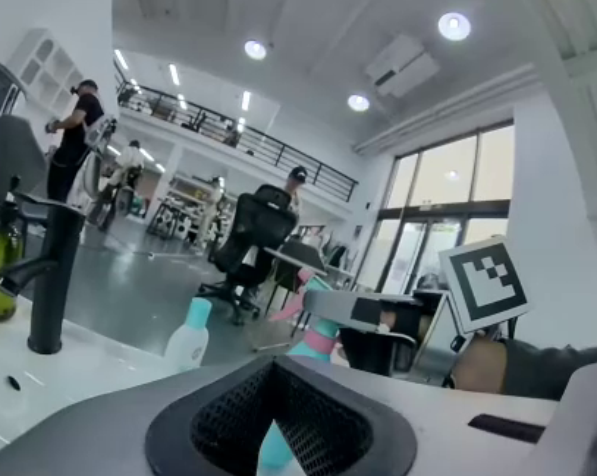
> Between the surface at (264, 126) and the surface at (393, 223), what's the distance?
~4.92 meters.
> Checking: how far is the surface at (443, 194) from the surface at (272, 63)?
~5.53 meters.
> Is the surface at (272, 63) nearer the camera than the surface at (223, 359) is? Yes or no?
No.
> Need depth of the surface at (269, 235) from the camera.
~1.73 meters.
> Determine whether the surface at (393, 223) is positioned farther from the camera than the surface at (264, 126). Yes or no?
No.
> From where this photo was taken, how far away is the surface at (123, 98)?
~4.88 meters.
